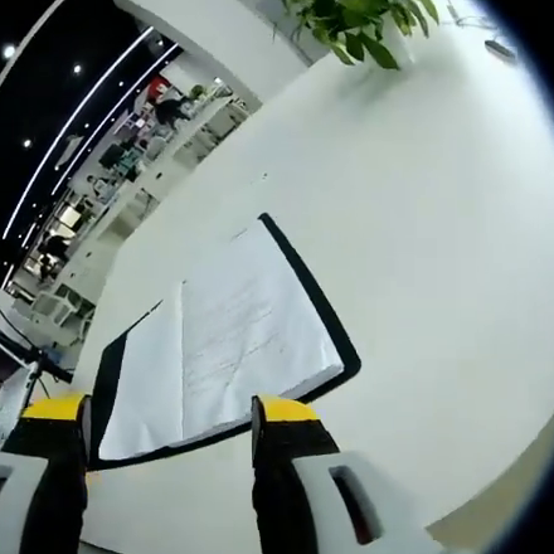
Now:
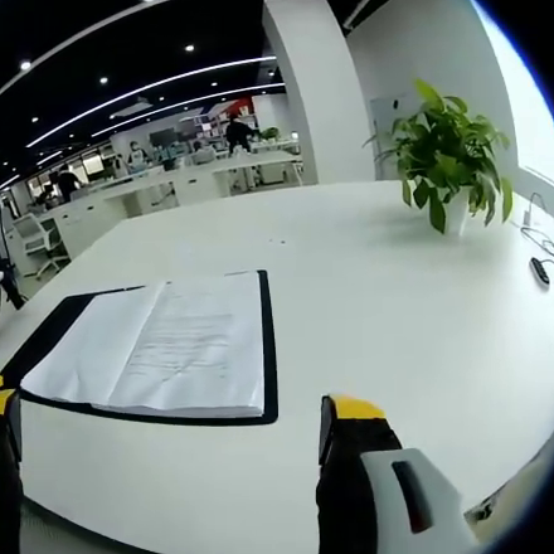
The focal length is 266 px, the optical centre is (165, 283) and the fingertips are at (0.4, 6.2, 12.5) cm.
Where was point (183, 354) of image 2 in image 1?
[232, 347]
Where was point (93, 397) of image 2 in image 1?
[168, 437]
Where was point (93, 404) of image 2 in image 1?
[171, 444]
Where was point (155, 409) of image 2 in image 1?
[232, 421]
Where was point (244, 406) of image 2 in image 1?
[320, 370]
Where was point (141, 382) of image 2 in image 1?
[206, 398]
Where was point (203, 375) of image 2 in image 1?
[262, 359]
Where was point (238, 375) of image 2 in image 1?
[298, 339]
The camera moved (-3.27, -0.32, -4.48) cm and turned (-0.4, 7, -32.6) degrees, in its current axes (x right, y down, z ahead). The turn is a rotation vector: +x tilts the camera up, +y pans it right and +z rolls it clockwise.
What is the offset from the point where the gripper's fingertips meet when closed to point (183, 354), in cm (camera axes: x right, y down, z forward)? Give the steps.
In image 1: (232, 347)
Lens distortion: small
With the camera's turn undone = (232, 347) rotated by (0.4, -7, 32.6) degrees = (157, 361)
Disparity in x = 157 − 183 = -26 px
Pixels from centre = 157 − 165 = -8 px
Depth = (focal length × move right − pixels from centre × move ahead) / disparity = (266 × (-3.27) − (-8) × (-4.48)) / (-26) = (-869.82 − 35.84) / (-26) = -905.66 / (-26) = 34.8 cm
Right of the camera ≈ 2.3 cm
Down from the camera ≈ 9.5 cm
Offset = (right, down, depth) − fingertips = (2.3, 9.5, 34.8) − (0.4, 6.2, 12.5) = (1.9, 3.3, 22.3) cm
Between the fingers? no
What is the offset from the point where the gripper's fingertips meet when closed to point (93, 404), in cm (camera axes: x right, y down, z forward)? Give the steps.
In image 1: (171, 444)
Lens distortion: too large to triangulate
Depth ≈ 30.9 cm
Right of the camera ≈ -9.3 cm
Down from the camera ≈ 15.6 cm
Offset = (right, down, depth) − fingertips = (-9.3, 15.6, 30.9) − (0.4, 6.2, 12.5) = (-9.7, 9.4, 18.4) cm
Between the fingers? no
